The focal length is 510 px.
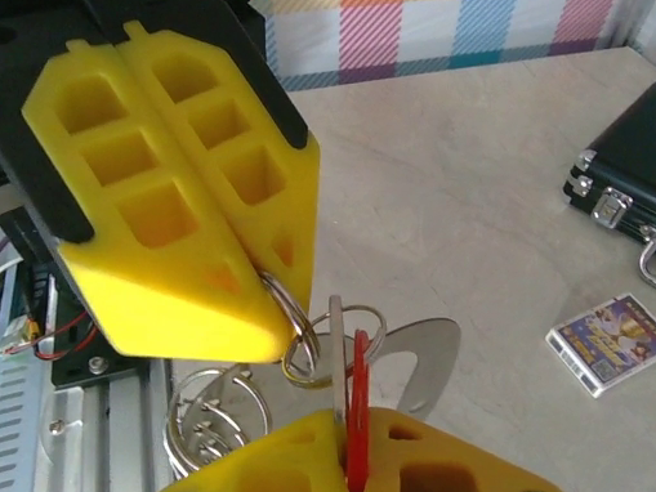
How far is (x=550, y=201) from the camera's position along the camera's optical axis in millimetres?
526

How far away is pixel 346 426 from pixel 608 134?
52.6 centimetres

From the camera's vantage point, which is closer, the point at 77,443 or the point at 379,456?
the point at 379,456

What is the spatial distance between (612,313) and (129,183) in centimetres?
42.7

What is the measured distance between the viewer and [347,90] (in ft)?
2.18

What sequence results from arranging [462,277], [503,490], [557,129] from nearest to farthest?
1. [503,490]
2. [462,277]
3. [557,129]

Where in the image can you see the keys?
[358,365]

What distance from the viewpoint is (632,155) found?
0.48 m

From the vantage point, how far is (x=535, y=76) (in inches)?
27.26

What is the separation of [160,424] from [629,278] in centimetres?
42.5

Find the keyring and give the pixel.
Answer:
(306,335)

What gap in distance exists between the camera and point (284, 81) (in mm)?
712

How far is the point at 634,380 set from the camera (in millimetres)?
390

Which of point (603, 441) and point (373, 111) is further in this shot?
point (373, 111)

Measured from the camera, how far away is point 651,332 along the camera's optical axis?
0.40 m

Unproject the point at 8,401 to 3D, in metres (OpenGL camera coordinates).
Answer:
(-0.238, -0.116, -0.382)

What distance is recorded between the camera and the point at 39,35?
3.74 inches

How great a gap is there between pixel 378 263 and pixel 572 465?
22.5 centimetres

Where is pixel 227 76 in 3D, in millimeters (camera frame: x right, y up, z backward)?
(-19, 33, -99)
